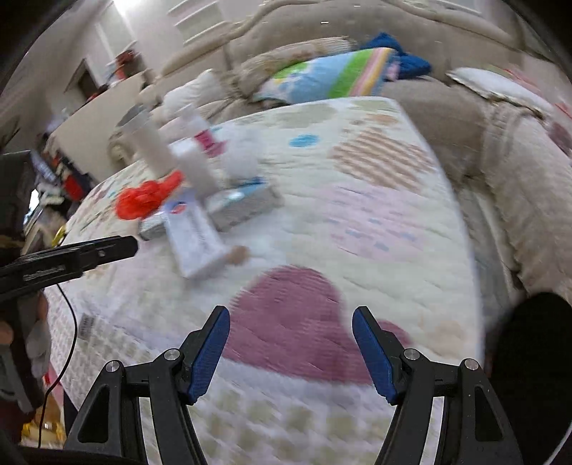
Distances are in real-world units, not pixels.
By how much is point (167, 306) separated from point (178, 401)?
0.547ft

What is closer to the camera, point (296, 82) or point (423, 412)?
point (423, 412)

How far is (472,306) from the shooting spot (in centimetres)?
11.9

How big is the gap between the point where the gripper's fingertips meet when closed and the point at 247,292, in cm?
5.9

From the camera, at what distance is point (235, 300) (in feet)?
0.578

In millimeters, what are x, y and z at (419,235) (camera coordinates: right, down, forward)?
(110, -16, 161)

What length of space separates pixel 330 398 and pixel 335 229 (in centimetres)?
13.4

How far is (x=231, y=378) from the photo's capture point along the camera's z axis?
0.454 ft

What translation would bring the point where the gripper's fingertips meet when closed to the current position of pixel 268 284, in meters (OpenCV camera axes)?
(-0.016, -0.012, 0.047)

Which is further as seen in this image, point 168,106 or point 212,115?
point 168,106

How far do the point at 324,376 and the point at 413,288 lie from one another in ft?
0.287

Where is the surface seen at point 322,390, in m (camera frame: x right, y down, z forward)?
(0.022, 0.086, 0.120)

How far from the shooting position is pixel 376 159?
0.746 feet

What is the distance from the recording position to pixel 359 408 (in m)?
0.106

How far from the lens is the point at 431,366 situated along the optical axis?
0.203 ft

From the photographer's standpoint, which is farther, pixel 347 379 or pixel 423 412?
pixel 347 379

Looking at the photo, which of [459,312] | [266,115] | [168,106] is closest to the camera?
[459,312]

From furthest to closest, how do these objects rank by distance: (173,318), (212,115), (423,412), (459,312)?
(212,115)
(173,318)
(459,312)
(423,412)

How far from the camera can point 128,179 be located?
1.669 ft

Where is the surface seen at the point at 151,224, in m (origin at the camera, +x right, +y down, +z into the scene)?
(-0.181, -0.039, 0.251)

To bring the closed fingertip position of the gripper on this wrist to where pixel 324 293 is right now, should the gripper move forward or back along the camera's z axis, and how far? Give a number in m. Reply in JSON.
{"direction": "forward", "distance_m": 0.029}

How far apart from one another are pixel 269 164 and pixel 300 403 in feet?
0.891

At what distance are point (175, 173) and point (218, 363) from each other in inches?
12.84

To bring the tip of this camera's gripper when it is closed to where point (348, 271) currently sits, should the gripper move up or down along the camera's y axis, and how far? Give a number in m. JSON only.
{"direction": "up", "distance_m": 0.023}

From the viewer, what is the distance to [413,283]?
14.1 cm

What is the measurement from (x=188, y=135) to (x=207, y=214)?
0.261 m

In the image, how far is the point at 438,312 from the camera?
12.4 cm
